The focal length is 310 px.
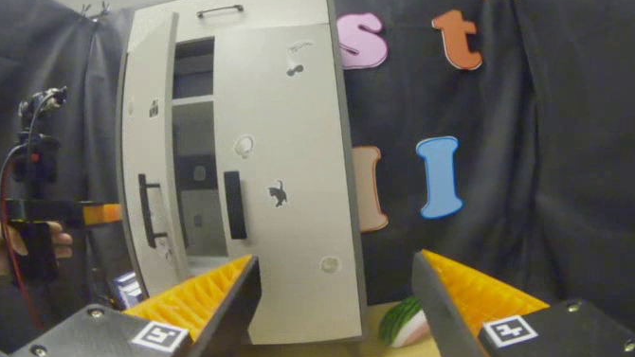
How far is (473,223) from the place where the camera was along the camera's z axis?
1008 mm

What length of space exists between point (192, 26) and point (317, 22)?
0.304 metres

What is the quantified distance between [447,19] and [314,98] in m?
0.790

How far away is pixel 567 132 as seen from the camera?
79.6 cm

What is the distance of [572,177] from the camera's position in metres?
0.789

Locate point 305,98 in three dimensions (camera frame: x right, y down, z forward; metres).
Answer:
(-0.025, -0.182, 0.595)

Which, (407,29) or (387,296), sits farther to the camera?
(387,296)

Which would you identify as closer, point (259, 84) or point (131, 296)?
point (259, 84)

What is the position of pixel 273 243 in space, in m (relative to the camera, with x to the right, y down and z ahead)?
(-0.089, 0.152, 0.599)

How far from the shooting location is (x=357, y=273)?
0.606 meters

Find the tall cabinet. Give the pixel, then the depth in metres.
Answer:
(242, 162), 0.595 metres

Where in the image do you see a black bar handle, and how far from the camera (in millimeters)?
[234, 205], 575 millimeters

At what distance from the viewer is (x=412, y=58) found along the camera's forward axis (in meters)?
0.948

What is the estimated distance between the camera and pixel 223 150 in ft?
1.947

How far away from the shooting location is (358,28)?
933mm

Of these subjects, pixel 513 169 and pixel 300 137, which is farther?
pixel 513 169

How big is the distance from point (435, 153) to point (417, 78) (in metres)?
0.307

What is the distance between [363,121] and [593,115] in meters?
0.806

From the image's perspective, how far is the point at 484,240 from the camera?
1.013 metres
